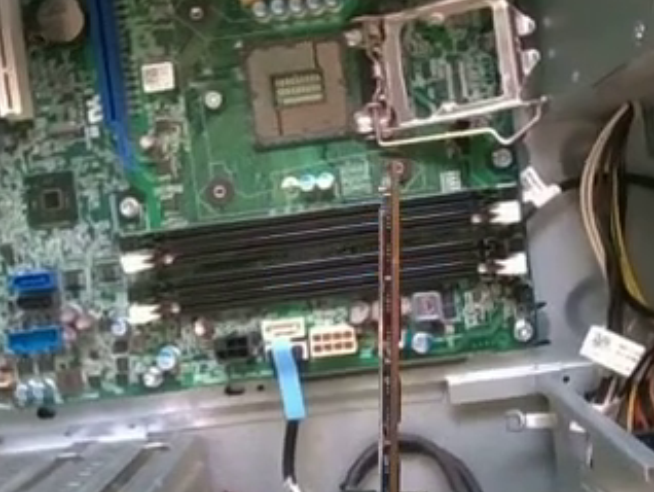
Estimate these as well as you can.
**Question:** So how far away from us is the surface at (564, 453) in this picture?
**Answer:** Roughly 0.326 m from the viewpoint.

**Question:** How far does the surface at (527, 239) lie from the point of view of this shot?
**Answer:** Roughly 0.347 m.

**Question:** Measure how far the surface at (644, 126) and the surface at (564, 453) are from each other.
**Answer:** Close to 0.141 m.

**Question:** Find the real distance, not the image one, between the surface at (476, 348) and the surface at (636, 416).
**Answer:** Roughly 0.068 m in a straight line.

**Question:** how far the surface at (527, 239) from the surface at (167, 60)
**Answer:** It comes to 0.170 m.

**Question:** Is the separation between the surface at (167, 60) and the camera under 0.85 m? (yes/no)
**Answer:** Yes

